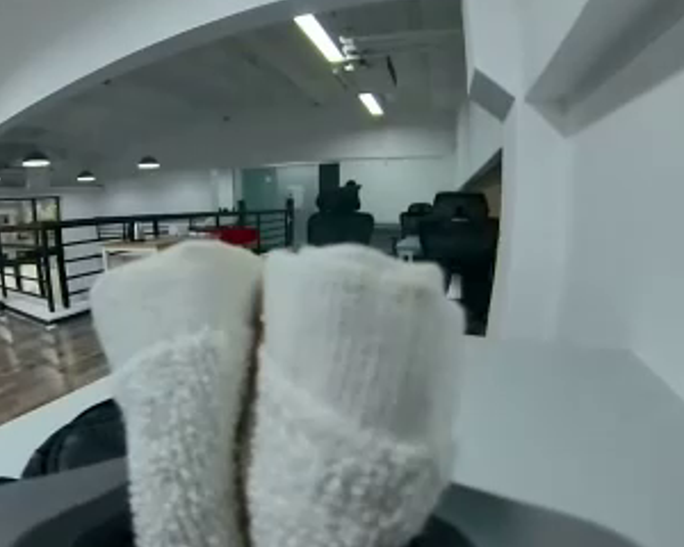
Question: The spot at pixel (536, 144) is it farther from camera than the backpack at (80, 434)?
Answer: Yes.

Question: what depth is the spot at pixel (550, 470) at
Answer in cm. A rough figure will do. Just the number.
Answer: 37

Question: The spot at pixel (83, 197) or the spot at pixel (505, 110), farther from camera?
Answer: spot at pixel (83, 197)

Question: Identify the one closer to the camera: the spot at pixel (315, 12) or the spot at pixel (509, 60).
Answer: spot at pixel (509, 60)

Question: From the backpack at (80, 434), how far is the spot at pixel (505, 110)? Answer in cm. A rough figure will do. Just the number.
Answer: 182

